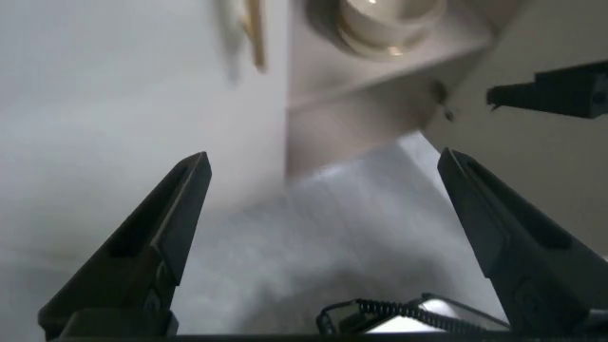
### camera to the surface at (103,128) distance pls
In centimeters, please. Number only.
27.2

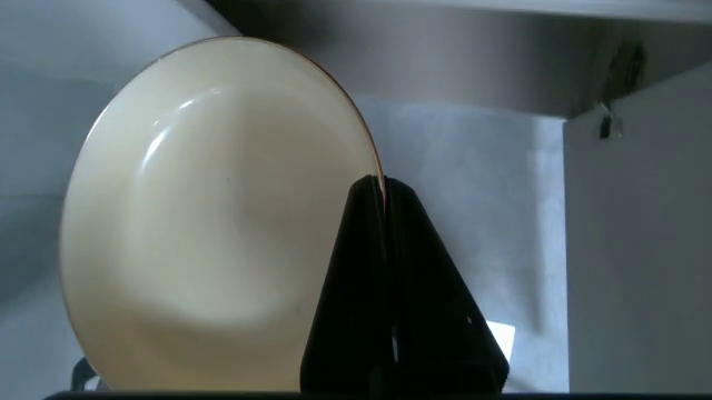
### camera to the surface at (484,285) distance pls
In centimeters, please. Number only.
64.8

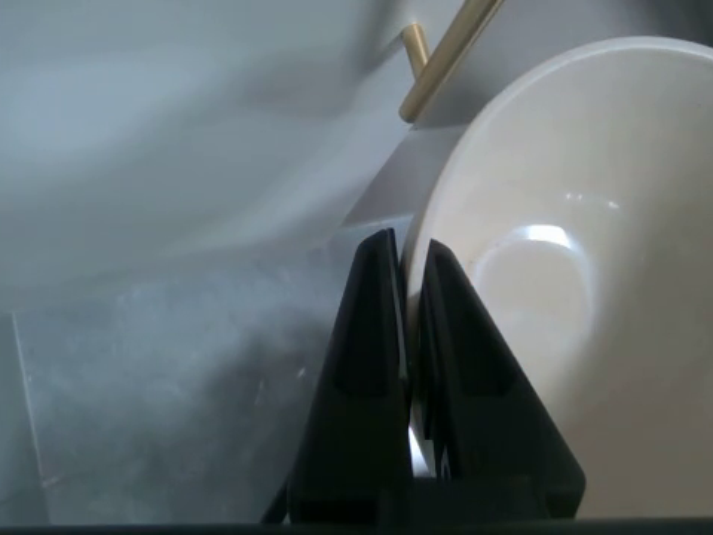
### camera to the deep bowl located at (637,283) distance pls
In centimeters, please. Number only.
17.4

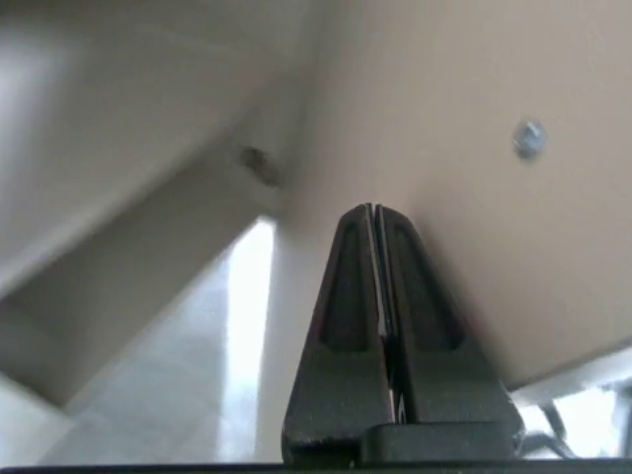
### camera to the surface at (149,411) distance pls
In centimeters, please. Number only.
59.3

